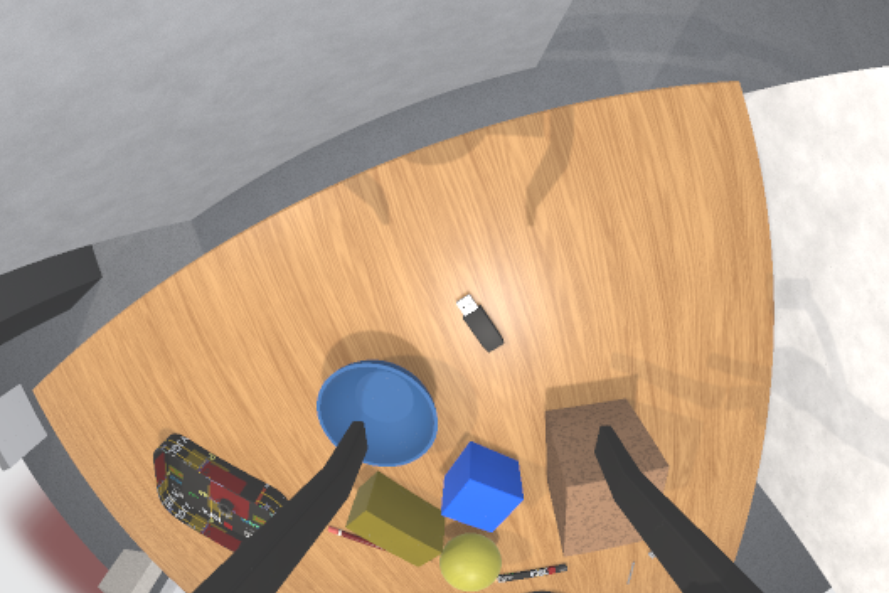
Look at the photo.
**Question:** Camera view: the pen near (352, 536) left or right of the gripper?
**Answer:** Horizontally, the pen near (352, 536) is offset from the gripper to the left.

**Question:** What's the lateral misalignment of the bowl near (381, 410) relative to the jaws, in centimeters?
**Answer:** With respect to the gripper tips, the lateral displacement of the bowl near (381, 410) is 8.3 cm to the left.

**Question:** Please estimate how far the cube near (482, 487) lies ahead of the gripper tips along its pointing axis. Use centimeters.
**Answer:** The cube near (482, 487) lies ahead of the gripper tips, along the gripper axis, by 12.1 cm.

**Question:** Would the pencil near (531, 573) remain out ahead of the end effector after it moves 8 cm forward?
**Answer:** Yes

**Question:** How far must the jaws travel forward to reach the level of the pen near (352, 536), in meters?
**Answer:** The approach depth from the fingertips to the pen near (352, 536) is about 0.169 m.

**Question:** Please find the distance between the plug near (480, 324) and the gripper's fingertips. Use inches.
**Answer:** From the fingertips, the distance to the plug near (480, 324) comes to 6.4 in.

